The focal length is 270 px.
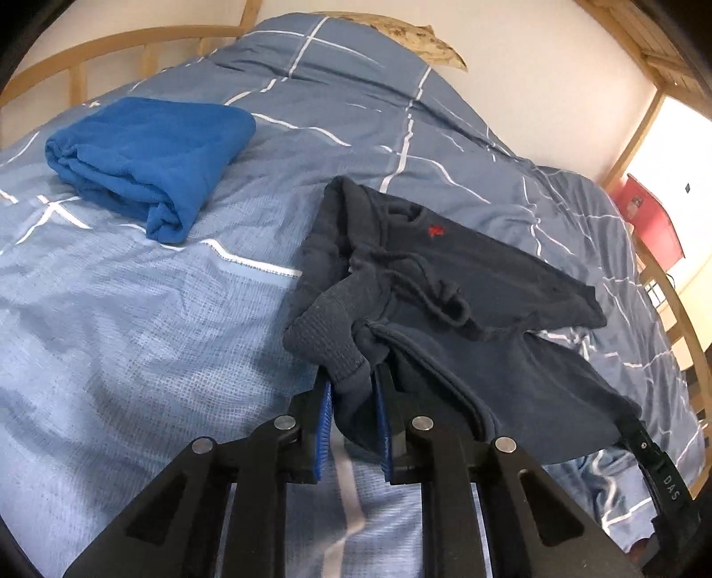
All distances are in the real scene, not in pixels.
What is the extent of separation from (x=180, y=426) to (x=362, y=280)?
133mm

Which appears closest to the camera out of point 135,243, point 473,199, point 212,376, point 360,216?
point 212,376

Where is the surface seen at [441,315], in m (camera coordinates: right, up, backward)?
(0.061, -0.009, -0.182)

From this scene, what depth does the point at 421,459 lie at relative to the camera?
0.068 meters

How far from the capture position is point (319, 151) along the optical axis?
1.020 ft

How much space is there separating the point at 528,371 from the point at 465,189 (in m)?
0.329

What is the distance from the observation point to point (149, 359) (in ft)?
0.378

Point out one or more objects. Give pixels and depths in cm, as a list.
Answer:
- blue checked duvet [133,311]: 12.4 cm
- bed [133,334]: 11.5 cm

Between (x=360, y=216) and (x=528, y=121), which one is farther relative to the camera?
(x=528, y=121)

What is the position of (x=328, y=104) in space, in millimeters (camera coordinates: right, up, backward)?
(-45, 377, -420)

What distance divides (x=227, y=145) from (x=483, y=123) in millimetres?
916

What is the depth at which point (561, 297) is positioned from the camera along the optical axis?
0.921 ft

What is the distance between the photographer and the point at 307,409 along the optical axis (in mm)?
86

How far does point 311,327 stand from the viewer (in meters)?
0.121

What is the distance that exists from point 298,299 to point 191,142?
183 mm

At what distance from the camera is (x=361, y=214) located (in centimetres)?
21.4

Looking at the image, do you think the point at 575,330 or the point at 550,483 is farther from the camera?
the point at 575,330

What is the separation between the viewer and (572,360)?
0.716 ft
